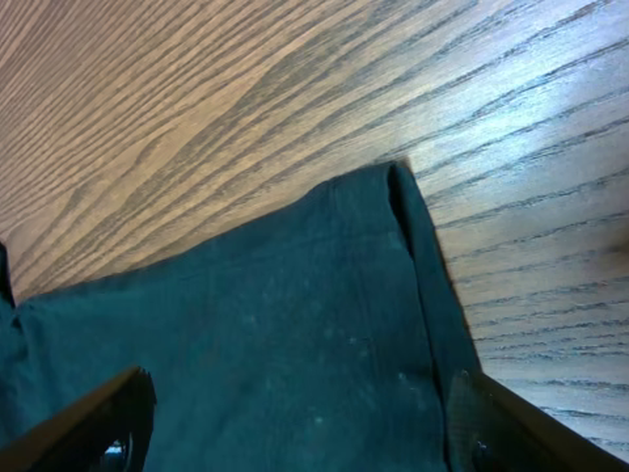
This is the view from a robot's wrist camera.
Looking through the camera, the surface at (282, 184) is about 6.6in away.
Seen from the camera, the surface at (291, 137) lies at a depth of 6.3in.
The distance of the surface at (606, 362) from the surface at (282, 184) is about 4.7in.
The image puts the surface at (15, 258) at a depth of 12.1in.
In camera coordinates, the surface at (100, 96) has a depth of 8.5in.
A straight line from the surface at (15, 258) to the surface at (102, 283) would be 4.4in long.
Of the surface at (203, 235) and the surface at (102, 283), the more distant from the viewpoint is the surface at (102, 283).
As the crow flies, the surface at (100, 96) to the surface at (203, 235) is 3.8in.
